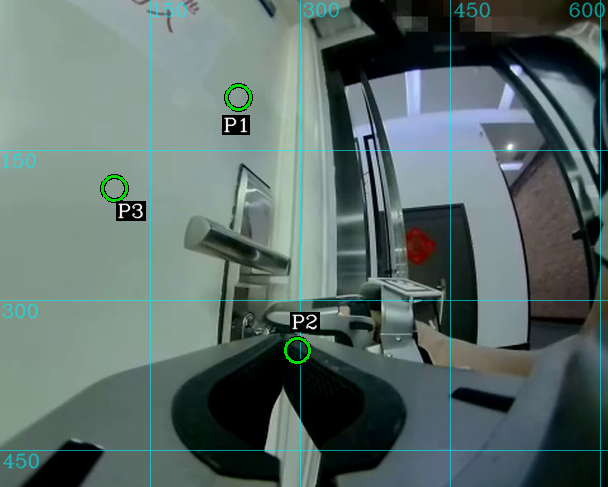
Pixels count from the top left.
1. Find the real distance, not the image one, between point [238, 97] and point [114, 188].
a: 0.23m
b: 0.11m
a
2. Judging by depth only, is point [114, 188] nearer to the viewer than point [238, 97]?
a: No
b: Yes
b
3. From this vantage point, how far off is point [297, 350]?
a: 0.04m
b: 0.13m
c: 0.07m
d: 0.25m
c
